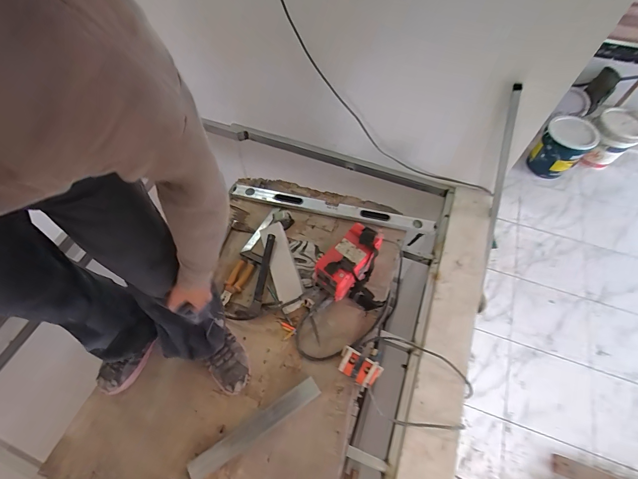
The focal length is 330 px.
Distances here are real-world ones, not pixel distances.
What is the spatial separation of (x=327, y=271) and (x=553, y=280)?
1.57m

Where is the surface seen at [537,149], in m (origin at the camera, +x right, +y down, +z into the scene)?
(1.463, -0.604, 2.178)

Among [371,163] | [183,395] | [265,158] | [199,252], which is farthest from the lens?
[265,158]

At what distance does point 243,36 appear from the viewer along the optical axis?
122.2 centimetres

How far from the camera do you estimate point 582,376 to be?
61.18 inches

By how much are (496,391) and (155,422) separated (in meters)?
1.43

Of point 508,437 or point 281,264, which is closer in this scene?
point 281,264

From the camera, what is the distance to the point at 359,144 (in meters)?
1.25

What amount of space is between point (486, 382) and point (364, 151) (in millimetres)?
1208

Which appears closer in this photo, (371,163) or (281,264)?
(281,264)

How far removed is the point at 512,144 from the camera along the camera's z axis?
43.63 inches

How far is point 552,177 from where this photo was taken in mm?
2202

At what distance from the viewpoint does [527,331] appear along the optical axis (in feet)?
5.46

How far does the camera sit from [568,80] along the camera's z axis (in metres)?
0.86

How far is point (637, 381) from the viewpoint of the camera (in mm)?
1535

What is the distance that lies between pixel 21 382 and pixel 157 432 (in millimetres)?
323

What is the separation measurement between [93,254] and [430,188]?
115.4cm

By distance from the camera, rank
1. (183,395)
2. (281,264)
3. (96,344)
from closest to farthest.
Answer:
(96,344)
(183,395)
(281,264)

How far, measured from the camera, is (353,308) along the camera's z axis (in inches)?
39.20

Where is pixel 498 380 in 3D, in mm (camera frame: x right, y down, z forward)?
(847, 664, 1533)

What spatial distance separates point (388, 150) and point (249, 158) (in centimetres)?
65.1

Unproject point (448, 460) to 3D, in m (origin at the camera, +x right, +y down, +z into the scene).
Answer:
(0.322, 0.549, 0.809)

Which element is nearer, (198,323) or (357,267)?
(198,323)
